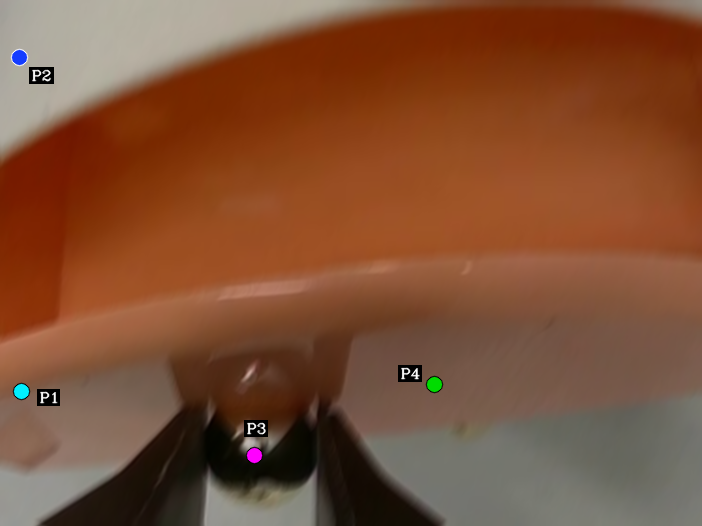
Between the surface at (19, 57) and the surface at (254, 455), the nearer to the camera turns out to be the surface at (254, 455).
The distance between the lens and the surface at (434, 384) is 12.5 cm.
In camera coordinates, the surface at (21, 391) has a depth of 12.1 cm.
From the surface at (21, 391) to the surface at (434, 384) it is 7.1 cm.
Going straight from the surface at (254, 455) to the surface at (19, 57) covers 9.5 cm.
